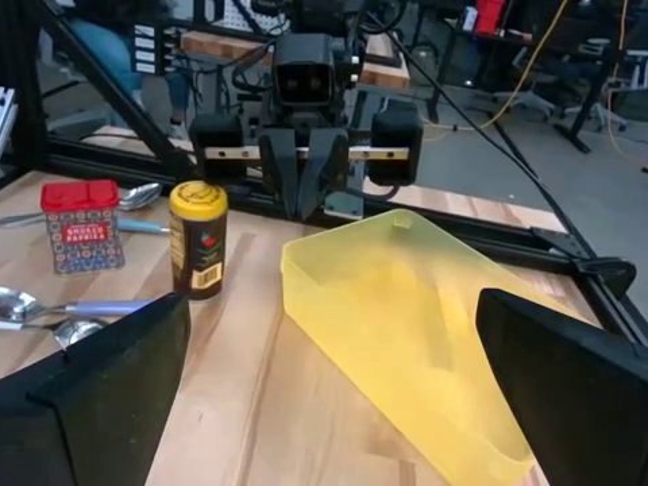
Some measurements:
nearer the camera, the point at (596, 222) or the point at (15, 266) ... The point at (15, 266)
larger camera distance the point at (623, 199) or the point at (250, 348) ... The point at (623, 199)
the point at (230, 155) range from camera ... 14.5 inches
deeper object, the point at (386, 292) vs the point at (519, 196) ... The point at (519, 196)
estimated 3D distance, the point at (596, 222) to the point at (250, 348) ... 119.7 inches
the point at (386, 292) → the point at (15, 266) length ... 14.9 inches
